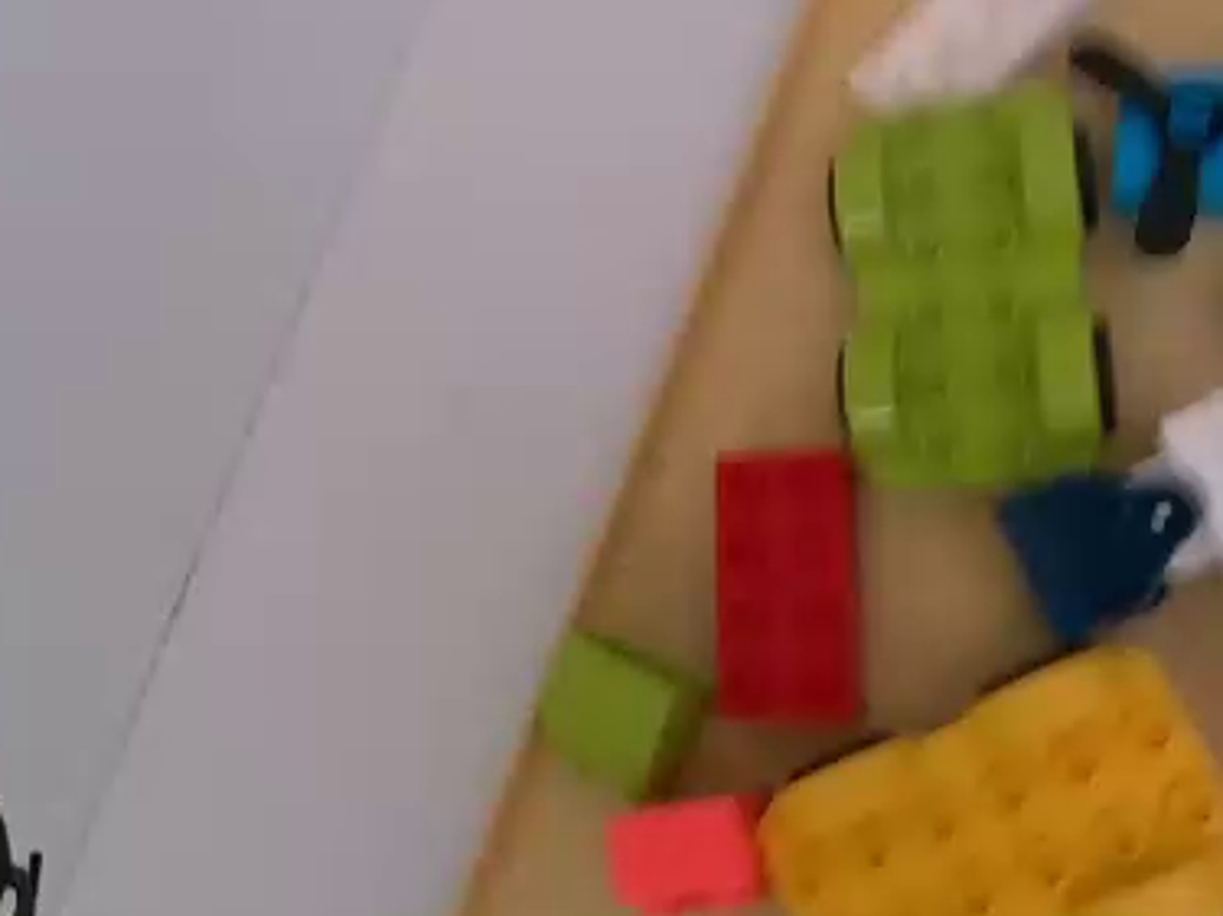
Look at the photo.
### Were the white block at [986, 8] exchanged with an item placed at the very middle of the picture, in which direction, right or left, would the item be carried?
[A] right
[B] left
A

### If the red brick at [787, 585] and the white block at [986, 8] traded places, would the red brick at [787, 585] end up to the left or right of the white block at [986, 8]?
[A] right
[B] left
A

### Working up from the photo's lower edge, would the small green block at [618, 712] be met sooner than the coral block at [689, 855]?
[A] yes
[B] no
B

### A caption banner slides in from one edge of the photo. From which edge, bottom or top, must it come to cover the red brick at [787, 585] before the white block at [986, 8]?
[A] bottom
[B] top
A

